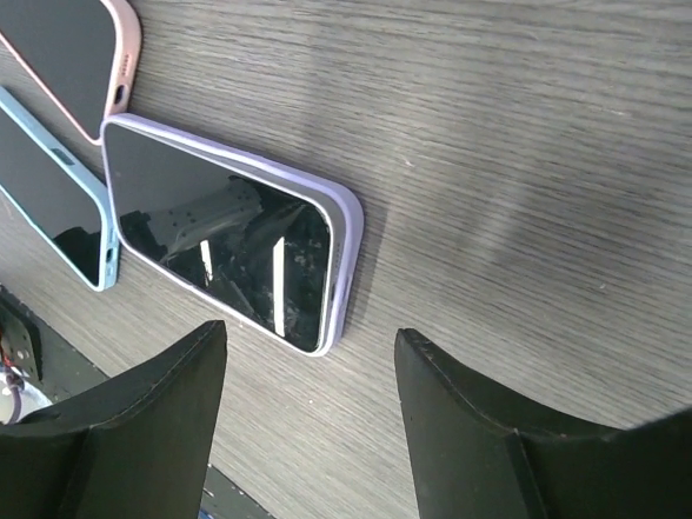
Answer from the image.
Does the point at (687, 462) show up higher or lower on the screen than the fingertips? Lower
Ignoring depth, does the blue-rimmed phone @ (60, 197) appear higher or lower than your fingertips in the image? Higher
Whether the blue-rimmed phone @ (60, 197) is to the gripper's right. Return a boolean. False
